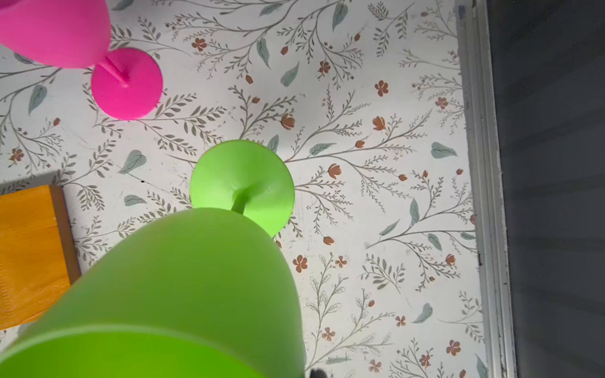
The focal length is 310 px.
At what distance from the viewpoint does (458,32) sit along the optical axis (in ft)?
1.282

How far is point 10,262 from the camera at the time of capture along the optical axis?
0.300 m

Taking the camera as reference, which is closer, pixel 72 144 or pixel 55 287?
pixel 55 287

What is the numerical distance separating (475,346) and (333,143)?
0.895 feet

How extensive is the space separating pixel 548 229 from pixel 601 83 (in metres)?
0.144

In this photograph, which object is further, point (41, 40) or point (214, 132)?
point (214, 132)

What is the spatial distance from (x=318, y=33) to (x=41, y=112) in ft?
1.026

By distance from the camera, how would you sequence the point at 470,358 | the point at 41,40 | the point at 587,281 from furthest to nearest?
the point at 470,358, the point at 587,281, the point at 41,40

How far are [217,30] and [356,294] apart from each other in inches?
12.59

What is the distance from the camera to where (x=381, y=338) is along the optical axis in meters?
0.334

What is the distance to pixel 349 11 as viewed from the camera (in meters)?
0.378

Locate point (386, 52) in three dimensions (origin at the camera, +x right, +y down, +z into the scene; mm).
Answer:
(100, -150, 376)

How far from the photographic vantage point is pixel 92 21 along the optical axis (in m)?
0.242

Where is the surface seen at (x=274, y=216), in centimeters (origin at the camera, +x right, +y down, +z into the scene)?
(-2.1, 2.0, 22.3)

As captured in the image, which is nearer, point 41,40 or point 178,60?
point 41,40

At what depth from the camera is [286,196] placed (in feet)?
0.717

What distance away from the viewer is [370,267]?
343 millimetres

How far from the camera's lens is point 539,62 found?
0.357m

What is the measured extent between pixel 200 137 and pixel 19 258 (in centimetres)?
20.7

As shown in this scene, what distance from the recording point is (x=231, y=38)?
364 millimetres

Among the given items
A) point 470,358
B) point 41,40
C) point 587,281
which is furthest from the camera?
point 470,358

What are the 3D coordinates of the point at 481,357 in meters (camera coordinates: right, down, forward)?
(0.206, 0.182, 0.338)

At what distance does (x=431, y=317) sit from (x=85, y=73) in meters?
0.460
